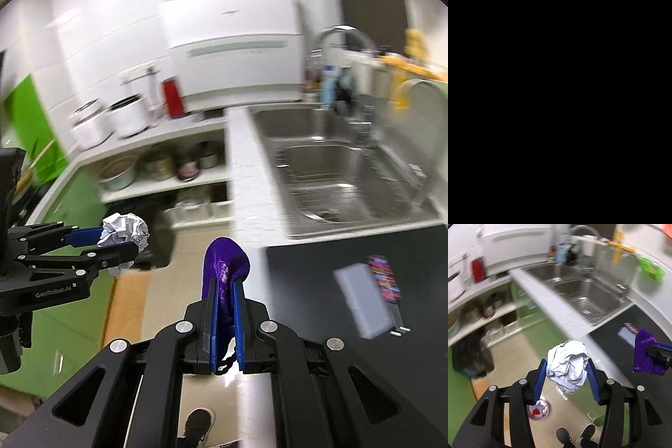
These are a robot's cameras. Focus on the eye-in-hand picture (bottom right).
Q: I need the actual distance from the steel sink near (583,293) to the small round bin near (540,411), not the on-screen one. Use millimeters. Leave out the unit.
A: 1009
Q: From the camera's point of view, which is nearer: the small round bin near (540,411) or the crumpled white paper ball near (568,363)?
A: crumpled white paper ball
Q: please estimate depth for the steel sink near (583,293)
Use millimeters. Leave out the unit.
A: 665
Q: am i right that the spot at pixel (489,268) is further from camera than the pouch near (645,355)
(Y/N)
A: Y.
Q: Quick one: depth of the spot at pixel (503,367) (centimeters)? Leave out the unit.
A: 102.0
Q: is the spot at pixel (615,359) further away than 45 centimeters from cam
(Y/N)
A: N.
